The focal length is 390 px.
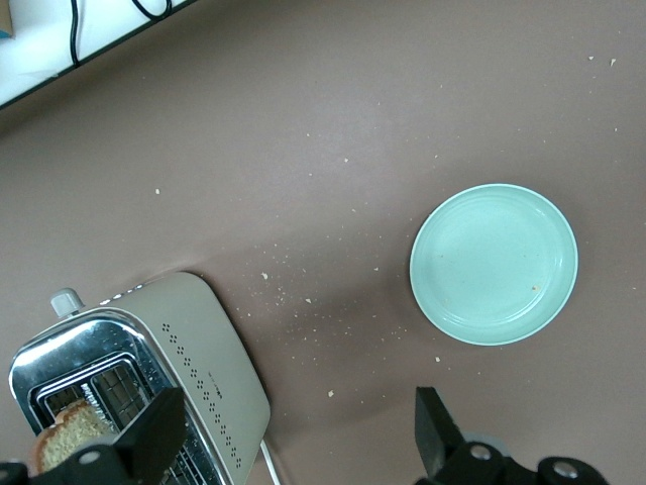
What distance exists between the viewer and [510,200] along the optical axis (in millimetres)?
465

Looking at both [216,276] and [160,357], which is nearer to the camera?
[160,357]

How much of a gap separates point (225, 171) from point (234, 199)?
3.7cm

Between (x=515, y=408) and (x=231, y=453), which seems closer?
(x=231, y=453)

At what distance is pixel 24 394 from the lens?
0.358 metres

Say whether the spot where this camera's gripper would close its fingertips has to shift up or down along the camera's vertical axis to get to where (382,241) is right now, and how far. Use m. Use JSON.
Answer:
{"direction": "up", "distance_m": 0.068}

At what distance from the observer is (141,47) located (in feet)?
1.571

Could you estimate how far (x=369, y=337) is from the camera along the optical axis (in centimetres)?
51.5

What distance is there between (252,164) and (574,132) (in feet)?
1.275

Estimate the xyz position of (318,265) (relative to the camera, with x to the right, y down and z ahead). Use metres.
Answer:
(-0.010, 0.024, 0.505)

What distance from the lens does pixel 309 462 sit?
21.67 inches

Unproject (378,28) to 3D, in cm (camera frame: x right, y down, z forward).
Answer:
(6.1, -25.6, 45.6)

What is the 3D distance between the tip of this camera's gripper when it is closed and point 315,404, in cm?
40.2

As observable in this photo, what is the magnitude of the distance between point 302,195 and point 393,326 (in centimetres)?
20.6

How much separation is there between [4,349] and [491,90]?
74.1cm

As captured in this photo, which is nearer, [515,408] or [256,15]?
[256,15]

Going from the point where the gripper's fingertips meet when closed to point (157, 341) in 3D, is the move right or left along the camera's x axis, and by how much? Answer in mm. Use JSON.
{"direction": "left", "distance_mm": 143}

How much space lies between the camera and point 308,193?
0.492 metres

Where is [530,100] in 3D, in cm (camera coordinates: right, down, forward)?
(24.0, -17.2, 45.6)

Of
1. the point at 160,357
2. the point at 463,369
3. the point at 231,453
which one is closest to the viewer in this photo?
the point at 160,357

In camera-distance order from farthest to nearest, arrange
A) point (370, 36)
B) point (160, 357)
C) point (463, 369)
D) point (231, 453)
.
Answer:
point (463, 369) > point (370, 36) > point (231, 453) > point (160, 357)

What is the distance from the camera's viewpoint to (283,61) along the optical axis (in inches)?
18.46

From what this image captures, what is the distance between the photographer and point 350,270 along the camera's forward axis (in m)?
0.503

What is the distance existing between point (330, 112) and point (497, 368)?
0.391 m

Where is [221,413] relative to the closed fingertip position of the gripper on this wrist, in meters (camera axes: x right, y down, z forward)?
(-0.097, 0.109, 0.235)

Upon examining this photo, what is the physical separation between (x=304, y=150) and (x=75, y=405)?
1.177 feet

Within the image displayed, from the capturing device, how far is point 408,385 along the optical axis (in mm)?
522
